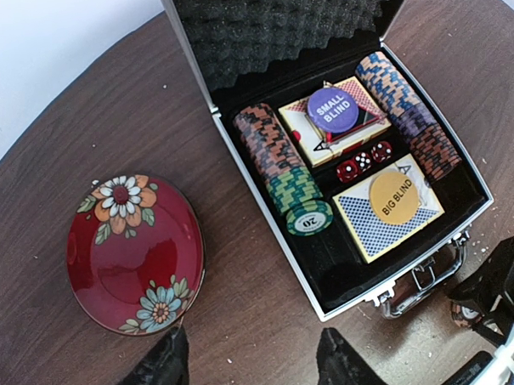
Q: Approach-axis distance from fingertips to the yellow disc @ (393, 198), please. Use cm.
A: Roughly 14.1 centimetres.
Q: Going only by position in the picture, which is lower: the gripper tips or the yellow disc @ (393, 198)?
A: The gripper tips are lower in the picture.
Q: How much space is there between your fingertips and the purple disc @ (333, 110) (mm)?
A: Approximately 208 millimetres.
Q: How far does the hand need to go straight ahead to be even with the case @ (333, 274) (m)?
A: Approx. 0.123 metres.
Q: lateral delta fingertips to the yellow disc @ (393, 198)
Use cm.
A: Should be 12.1 centimetres to the right.
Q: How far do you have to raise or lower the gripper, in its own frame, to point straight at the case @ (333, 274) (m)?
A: For the arm to point straight at the case @ (333, 274), its up/down shift in the gripper frame is 0.073 metres down.
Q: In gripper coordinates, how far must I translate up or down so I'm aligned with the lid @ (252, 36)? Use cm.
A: The up/down move of the end effector in its own frame that lines it up with the lid @ (252, 36) is 11.5 centimetres up.
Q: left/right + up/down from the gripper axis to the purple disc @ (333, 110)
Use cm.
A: Move 7.2 centimetres to the right and 5.6 centimetres up.
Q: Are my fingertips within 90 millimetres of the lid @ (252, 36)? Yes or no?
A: No
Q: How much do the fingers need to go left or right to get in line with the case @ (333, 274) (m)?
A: About 0.071 metres to the right.
